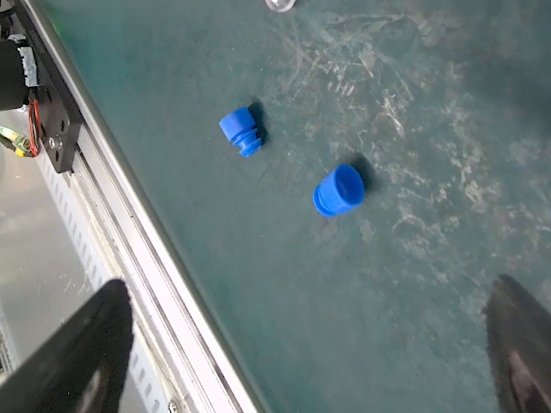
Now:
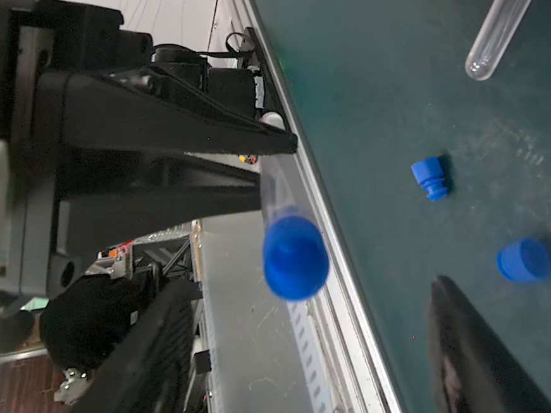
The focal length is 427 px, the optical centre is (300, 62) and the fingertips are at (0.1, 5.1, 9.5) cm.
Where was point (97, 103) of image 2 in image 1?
out of view
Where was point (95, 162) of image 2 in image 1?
out of view
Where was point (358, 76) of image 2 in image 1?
[150, 28]
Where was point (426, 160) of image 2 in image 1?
[235, 113]
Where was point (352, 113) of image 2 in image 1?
[149, 74]
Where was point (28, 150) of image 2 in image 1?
out of view
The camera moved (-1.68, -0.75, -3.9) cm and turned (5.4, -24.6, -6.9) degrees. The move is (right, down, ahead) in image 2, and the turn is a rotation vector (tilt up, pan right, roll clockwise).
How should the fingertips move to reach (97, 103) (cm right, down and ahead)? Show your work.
In image 1: out of view, so can't triangulate
Estimated depth: about 13.8 cm
Right of the camera = (x - centre x) * depth / focal length = (97 - 300) * 13.8 / 427 = -6.6 cm
Down from the camera = (y - centre y) * depth / focal length = (103 - 62) * 13.8 / 427 = 1.3 cm
From the fingertips = (right, down, depth) - fingertips = (-6.6, 1.3, 13.8) - (0.1, 5.1, 9.5) = (-6.7, -3.8, 4.3) cm
Is that point where the fingertips would close? no
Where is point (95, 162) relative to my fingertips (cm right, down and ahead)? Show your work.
In image 1: out of view, so can't triangulate
Estimated depth: about 15.3 cm
Right of the camera: about -7.4 cm
Down from the camera: about 3.4 cm
From the fingertips = (right, down, depth) - fingertips = (-7.4, 3.4, 15.3) - (0.1, 5.1, 9.5) = (-7.5, -1.7, 5.8) cm
Is that point where the fingertips would close? no
